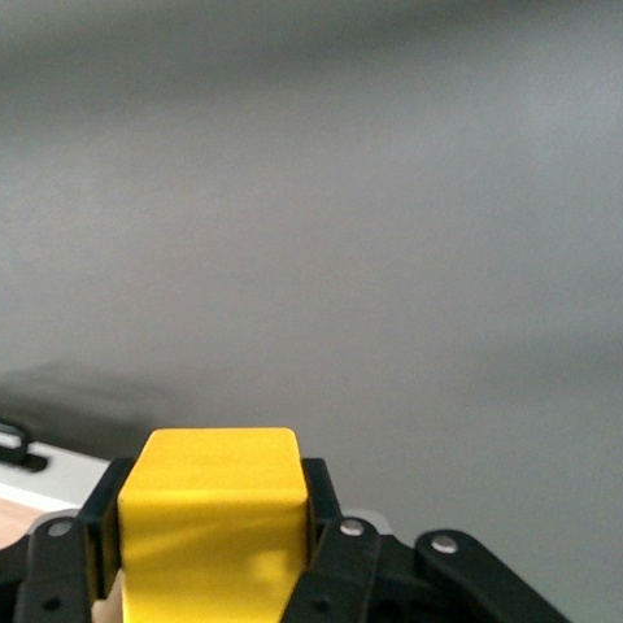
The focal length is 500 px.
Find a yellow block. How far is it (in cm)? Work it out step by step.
Pixel: (213, 499)
Edges: (121, 525), (306, 525)
Size in the image = 306 − 121 = 185 px
Physical size ≈ 4.8 cm
Depth = focal length × physical size / size in the image = 500 × 4.8 / 185 = 13.0 cm
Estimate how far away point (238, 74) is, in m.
0.490
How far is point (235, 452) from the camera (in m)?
0.153
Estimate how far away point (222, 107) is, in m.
0.499
